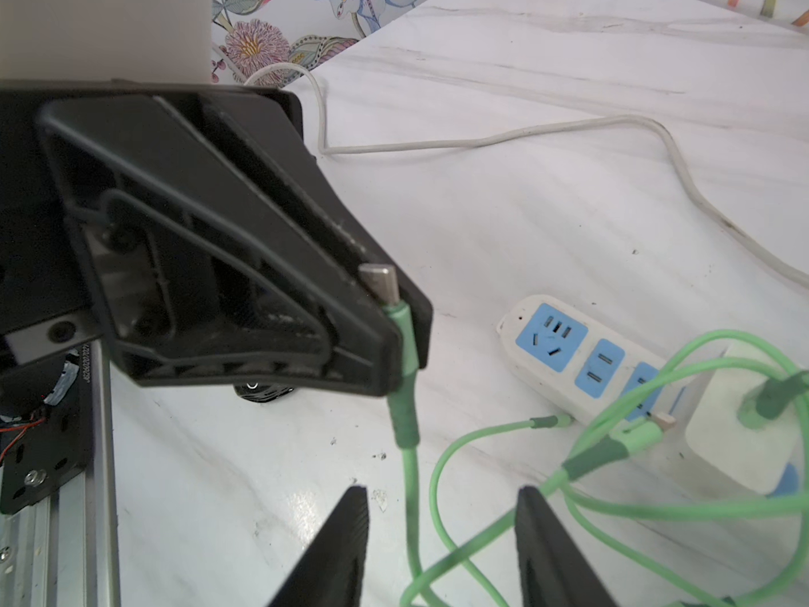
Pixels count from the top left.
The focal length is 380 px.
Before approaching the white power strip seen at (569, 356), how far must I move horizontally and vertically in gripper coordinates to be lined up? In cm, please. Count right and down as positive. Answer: 7.7, 4.7
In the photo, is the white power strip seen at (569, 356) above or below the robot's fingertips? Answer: above
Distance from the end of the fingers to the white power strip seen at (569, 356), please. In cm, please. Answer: 15.9
